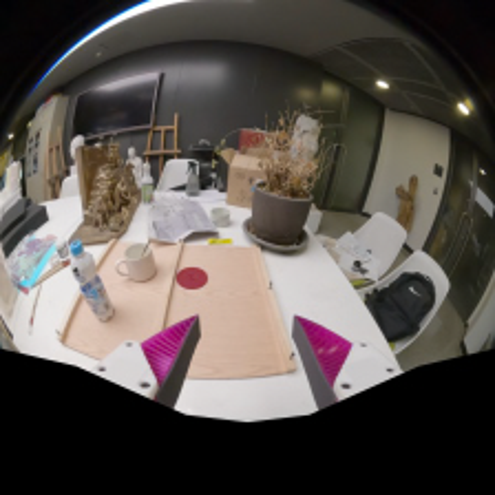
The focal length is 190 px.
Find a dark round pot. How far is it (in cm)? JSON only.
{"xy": [275, 219], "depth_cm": 66.2}
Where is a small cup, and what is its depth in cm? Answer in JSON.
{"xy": [142, 266], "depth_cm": 46.5}
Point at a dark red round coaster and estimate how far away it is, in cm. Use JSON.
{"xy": [191, 279], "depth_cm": 52.9}
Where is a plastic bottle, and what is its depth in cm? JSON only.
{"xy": [100, 301], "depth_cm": 32.2}
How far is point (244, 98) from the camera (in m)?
1.997
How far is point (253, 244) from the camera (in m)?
0.737
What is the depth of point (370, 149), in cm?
288.0
